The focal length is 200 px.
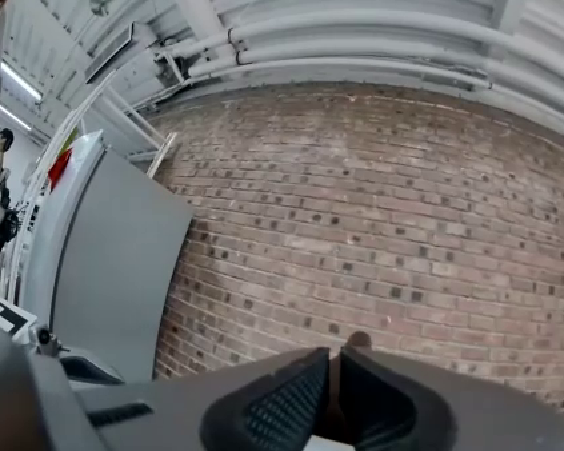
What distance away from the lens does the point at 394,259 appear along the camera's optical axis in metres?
0.660

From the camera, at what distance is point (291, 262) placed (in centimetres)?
80.5

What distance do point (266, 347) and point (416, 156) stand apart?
1.057 metres

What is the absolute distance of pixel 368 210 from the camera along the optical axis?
764 mm

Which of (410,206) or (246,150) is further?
(246,150)

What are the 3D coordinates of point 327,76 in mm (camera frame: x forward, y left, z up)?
(1182, -250, 1004)

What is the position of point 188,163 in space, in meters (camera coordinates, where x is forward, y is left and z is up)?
(1.286, 0.605, 0.396)

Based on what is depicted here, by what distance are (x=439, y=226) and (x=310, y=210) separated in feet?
1.782

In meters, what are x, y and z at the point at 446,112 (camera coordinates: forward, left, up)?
(0.802, -0.851, 0.660)

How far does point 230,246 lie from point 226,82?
1484mm

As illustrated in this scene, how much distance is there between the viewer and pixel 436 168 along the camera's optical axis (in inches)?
28.21

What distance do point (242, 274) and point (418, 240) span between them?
2.422 feet

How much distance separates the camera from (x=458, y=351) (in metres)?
0.450

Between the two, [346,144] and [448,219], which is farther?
[346,144]

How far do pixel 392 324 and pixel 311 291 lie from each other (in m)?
0.328

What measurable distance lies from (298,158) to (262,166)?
19.1cm

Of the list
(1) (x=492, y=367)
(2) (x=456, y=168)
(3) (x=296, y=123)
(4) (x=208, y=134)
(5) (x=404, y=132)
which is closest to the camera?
(1) (x=492, y=367)

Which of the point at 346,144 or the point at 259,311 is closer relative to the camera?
the point at 259,311

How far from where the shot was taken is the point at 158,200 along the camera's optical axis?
0.810 m

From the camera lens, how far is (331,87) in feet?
3.716

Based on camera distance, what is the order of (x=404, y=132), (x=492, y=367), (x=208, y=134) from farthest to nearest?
(x=208, y=134) → (x=404, y=132) → (x=492, y=367)

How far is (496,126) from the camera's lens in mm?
667

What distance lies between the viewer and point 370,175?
81.7 centimetres
